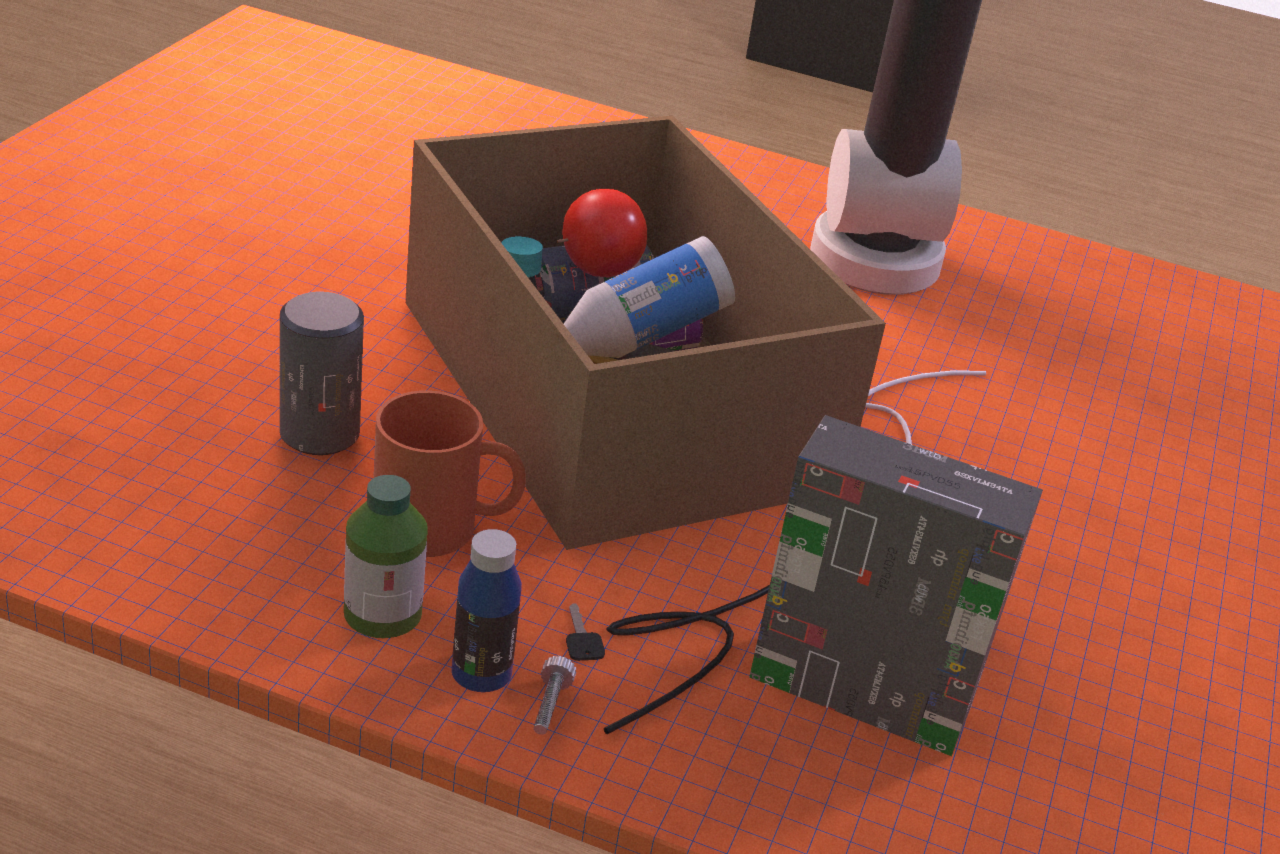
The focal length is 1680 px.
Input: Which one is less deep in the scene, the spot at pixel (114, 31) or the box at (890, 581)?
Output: The box at (890, 581)
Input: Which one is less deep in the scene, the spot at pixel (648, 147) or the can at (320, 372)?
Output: The can at (320, 372)
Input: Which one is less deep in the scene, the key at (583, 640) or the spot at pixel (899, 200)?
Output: The key at (583, 640)
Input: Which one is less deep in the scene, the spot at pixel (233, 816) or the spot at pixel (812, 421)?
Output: The spot at pixel (812, 421)
